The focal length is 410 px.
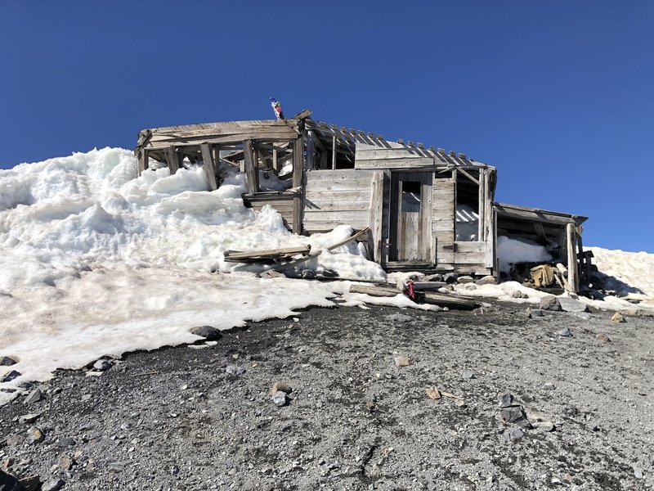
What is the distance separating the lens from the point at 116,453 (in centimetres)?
427

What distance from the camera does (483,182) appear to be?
14.9 m

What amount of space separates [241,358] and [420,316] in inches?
173

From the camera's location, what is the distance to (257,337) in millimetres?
7434

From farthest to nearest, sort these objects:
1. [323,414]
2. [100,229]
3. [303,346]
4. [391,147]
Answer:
[391,147]
[100,229]
[303,346]
[323,414]

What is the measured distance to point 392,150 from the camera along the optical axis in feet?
51.2

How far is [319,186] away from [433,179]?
439 cm

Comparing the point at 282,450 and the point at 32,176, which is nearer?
the point at 282,450

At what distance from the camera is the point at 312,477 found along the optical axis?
390 centimetres

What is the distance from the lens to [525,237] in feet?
56.1

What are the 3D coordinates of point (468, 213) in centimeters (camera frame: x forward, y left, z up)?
(1683, -589, 134)

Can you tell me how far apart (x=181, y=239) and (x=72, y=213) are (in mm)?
3324

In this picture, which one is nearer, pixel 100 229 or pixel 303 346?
pixel 303 346

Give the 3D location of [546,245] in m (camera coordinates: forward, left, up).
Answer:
(16.95, -9.18, -0.02)

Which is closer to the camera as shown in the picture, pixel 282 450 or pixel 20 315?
pixel 282 450

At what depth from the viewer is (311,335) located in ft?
24.8

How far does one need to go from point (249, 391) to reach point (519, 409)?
3.37 m

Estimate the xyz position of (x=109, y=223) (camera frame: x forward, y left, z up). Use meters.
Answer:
(13.02, 7.00, 0.70)

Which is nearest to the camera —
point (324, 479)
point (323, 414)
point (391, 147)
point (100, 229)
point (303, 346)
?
point (324, 479)

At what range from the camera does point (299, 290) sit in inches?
423

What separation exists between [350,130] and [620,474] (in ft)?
46.6

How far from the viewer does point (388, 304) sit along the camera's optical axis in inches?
399

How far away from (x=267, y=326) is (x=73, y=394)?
350cm
